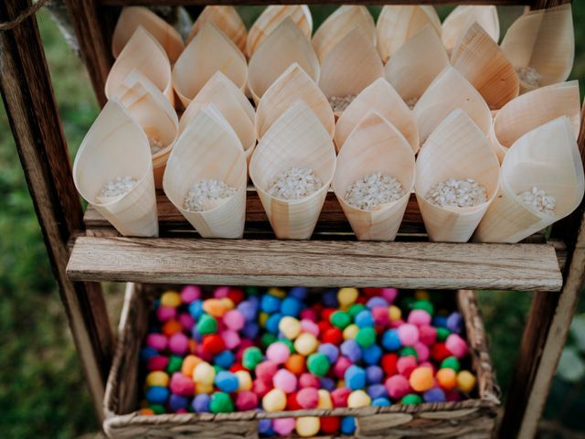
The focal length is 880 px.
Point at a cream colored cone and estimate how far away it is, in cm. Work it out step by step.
Location: (284, 155)
Edges: (288, 238), (299, 101)
Size in the image = sqrt((299 - 288)**2 + (238 - 101)**2) = 137 px
True size ~ 11.1 cm
Distance = focal length * true size / size in the image = 880 * 11.1 / 137 = 71.3 cm
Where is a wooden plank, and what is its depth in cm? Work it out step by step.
Location: (315, 262)
Edges: (70, 259), (557, 266)
Size in the image = sqrt((557 - 70)**2 + (266 - 259)**2) = 487 px
True size ~ 38.7 cm
Distance = focal length * true size / size in the image = 880 * 38.7 / 487 = 69.9 cm
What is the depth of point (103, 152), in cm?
71.9
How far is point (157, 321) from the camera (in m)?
1.020
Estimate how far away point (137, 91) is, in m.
0.761
